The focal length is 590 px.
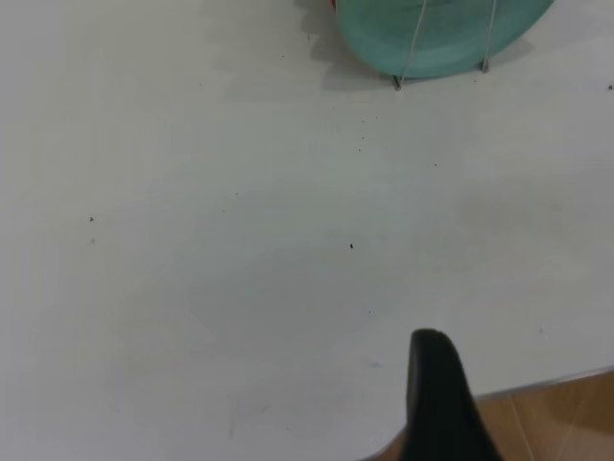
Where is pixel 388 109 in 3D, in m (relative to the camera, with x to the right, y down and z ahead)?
(0.071, -0.122, 0.561)

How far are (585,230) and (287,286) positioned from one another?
260 millimetres

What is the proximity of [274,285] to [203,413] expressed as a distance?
11.5cm

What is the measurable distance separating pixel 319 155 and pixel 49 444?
0.32m

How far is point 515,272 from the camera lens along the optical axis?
0.49 metres

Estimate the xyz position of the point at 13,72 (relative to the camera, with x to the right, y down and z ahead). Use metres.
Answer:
(-0.296, -0.163, 0.587)

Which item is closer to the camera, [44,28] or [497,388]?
[497,388]

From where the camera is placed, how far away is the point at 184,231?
20.21 inches

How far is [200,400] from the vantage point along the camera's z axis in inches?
17.53

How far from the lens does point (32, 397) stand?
0.45 metres

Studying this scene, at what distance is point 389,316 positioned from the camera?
47.5 cm

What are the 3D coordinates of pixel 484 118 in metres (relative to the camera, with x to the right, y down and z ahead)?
(0.161, -0.112, 0.557)

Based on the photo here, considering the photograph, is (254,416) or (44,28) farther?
(44,28)

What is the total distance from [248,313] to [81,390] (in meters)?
0.14

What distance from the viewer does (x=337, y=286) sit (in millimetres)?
489

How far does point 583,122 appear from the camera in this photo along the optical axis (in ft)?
1.81

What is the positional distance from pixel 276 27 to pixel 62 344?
14.51 inches

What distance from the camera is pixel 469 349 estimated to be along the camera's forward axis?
18.09 inches

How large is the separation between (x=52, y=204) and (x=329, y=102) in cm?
27.0

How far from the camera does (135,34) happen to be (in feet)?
1.99
